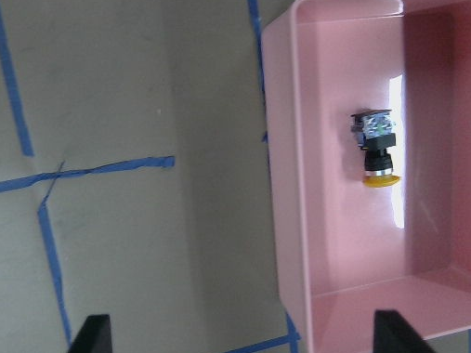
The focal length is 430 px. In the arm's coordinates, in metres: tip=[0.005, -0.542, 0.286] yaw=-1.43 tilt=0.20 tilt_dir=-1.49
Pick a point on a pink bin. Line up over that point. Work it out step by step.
Pink bin: pixel (412, 246)
Where the gripper would land: (166, 192)
Error right in the image ~ 0.288 m
Error up in the image ~ -0.082 m
Image right, in the arm's axes = (cos(yaw), sin(yaw)) = (cos(-1.43), sin(-1.43)) = (0.140, -0.990)
Image up, in the arm's axes = (-sin(yaw), cos(yaw)) = (0.990, 0.140)
Move = error right * image right + error up * image up = 0.288 * (0.140, -0.990) + (-0.082) * (0.990, 0.140) = (-0.041, -0.297) m
New position = tip + move = (0.005, -0.542) + (-0.041, -0.297) = (-0.036, -0.839) m
Distance to move = sqrt((-0.041)**2 + (-0.297)**2) = 0.300 m
Lined up before the move (within 0.02 m)? 0.300 >= 0.02, so no
